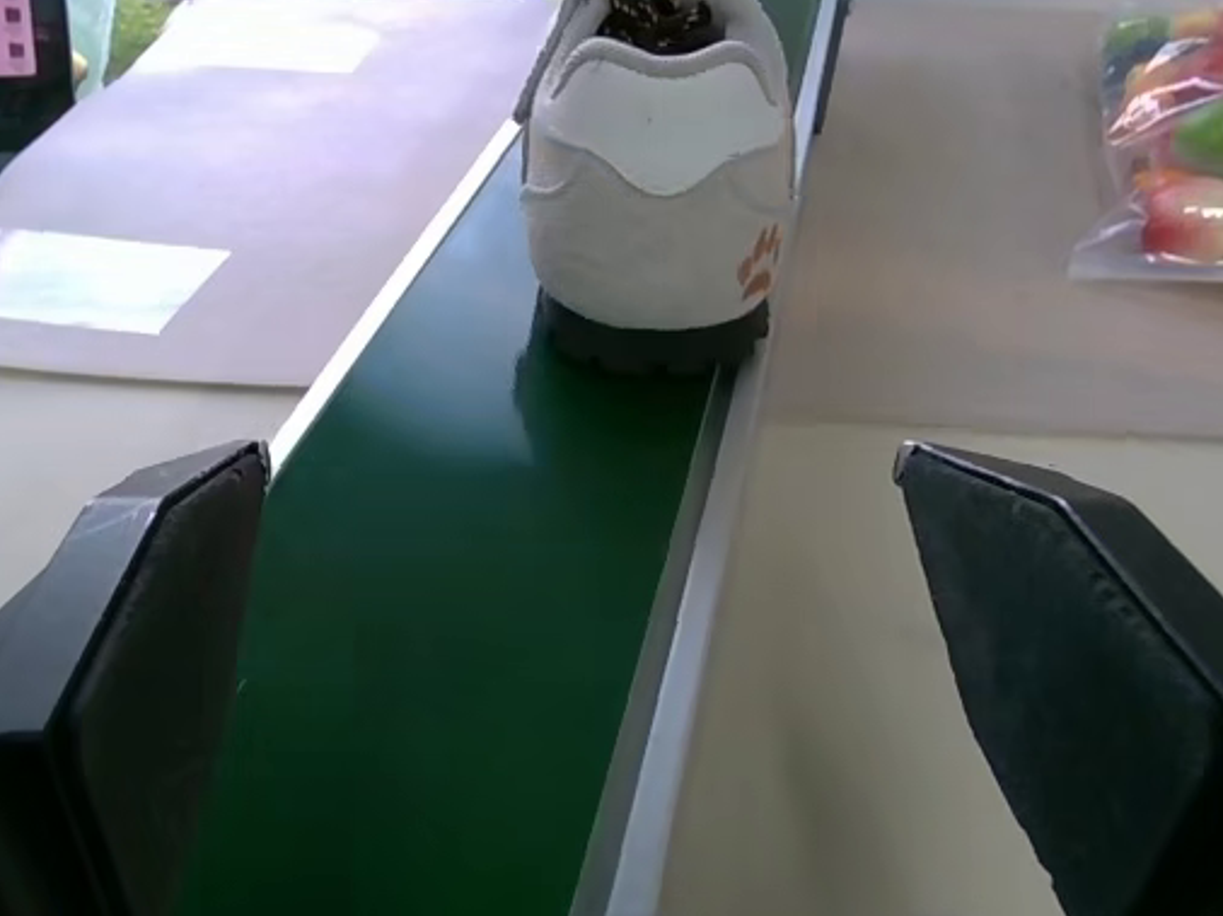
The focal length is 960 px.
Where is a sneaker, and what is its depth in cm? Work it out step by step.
Location: (656, 107)
Edges: (525, 160), (791, 160)
Apparent size = 791 − 525 = 266 px
Actual size ≈ 4.8 cm
Depth = focal length × actual size / apparent size = 960 × 4.8 / 266 = 17.3 cm
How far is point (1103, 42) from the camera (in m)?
0.46
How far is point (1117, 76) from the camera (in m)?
0.43
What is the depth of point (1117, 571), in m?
0.07
